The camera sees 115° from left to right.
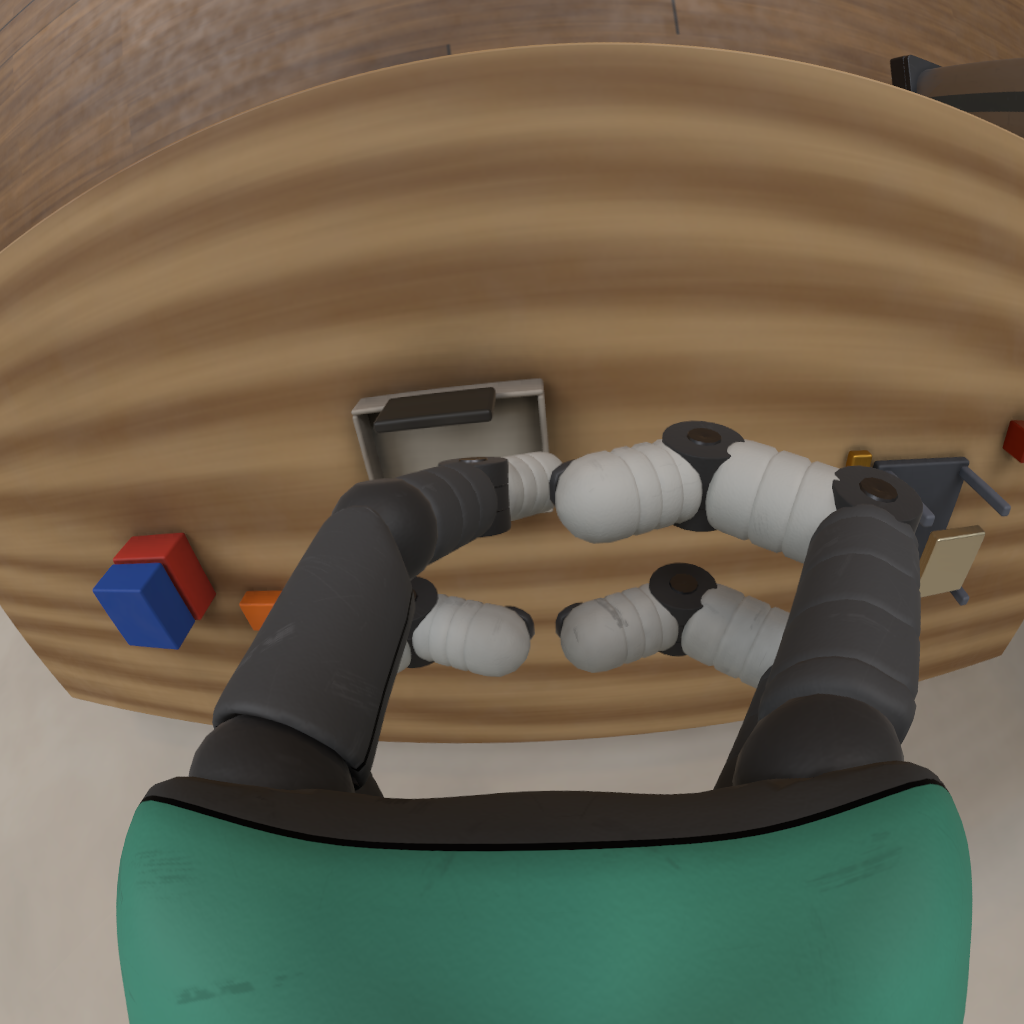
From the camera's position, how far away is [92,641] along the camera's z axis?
1.324ft

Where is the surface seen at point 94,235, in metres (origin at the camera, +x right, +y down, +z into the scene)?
(-0.243, -0.161, 0.195)

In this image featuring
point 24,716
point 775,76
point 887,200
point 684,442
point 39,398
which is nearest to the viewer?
point 684,442

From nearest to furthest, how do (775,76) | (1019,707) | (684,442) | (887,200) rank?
(684,442) < (775,76) < (887,200) < (1019,707)

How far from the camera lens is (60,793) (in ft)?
1.774

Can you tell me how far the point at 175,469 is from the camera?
28.4 cm

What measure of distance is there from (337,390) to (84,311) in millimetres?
186

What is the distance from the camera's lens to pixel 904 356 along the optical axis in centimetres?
22.6

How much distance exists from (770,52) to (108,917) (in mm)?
1849

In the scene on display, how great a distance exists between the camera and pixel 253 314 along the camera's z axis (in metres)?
0.230

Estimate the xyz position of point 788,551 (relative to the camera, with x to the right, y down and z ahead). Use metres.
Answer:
(0.048, 0.007, 0.080)

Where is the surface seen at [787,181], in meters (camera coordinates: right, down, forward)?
(0.132, -0.158, 0.184)

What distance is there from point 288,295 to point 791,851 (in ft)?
0.897

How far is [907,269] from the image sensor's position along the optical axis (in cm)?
19.8

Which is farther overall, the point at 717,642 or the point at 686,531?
the point at 686,531

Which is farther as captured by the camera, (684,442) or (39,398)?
(39,398)

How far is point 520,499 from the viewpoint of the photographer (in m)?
0.117

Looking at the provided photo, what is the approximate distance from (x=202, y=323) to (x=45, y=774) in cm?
96.3

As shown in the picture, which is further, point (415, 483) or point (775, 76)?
point (775, 76)

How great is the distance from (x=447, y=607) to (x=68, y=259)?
1.060 feet

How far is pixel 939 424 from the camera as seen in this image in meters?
0.247

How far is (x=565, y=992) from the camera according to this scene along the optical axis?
0.020 metres

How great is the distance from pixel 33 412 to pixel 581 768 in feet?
2.289
